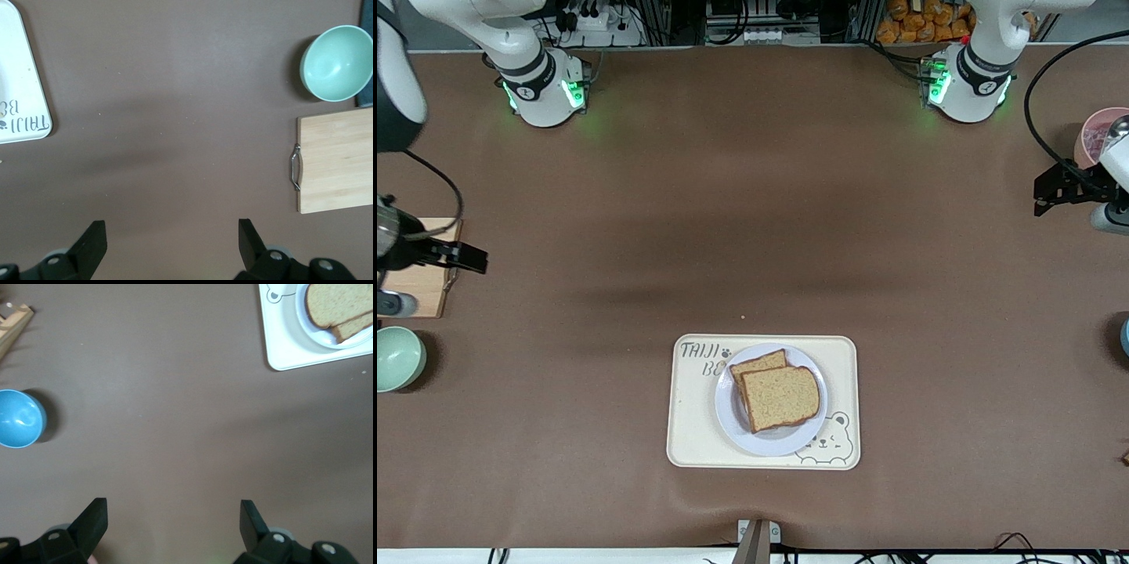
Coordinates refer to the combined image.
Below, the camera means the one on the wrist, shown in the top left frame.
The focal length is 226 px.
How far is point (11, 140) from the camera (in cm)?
48.3
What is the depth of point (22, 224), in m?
0.54
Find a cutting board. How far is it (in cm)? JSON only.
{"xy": [338, 163], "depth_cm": 51.0}
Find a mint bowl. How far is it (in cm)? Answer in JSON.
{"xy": [336, 62], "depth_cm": 45.1}
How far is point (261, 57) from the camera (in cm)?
45.6
